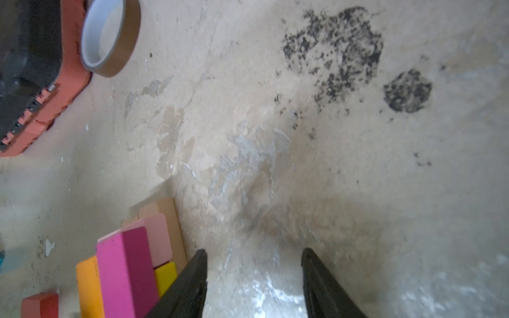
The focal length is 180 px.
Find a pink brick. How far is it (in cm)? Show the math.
Pixel: (124, 262)
Edge pixels: (99, 278), (153, 270)
Size in the image = sqrt((153 - 99)^2 + (278 - 270)^2) = 55 px
Actual size: about 3.1 cm
Depth = focal length * actual size / size in the image = 180 * 3.1 / 55 = 10.1 cm
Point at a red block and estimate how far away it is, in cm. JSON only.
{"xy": [46, 300], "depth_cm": 21.0}
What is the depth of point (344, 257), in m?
0.09
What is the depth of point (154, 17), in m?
0.18
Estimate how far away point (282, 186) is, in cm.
10.8
